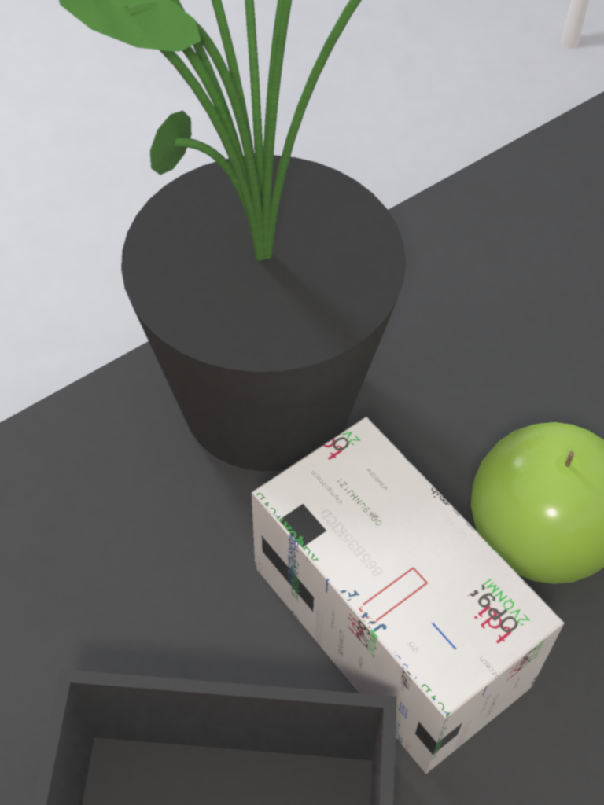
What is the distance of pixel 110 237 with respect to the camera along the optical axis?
1648 mm

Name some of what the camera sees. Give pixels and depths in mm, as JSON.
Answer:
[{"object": "box", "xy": [400, 589], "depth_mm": 498}]

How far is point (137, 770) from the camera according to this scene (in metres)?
0.53

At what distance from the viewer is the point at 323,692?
476 millimetres

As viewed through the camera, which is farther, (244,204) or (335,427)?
(335,427)

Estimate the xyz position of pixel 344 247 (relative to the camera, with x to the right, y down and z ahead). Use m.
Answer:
(0.020, -0.074, 0.551)

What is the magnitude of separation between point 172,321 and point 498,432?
20.8cm

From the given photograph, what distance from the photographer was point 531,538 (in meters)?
0.54

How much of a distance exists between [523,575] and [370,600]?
0.10 meters

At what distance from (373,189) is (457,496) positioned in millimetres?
1151

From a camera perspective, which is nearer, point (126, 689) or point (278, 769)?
point (126, 689)

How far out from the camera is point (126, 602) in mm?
579

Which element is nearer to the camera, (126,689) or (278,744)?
(126,689)

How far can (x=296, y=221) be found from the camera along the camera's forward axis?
0.56 m

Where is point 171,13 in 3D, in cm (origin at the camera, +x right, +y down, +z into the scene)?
(-4.5, -13.5, 40.2)

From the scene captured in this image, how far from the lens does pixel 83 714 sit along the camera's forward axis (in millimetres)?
510

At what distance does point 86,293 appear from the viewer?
62.64 inches

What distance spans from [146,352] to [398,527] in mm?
216
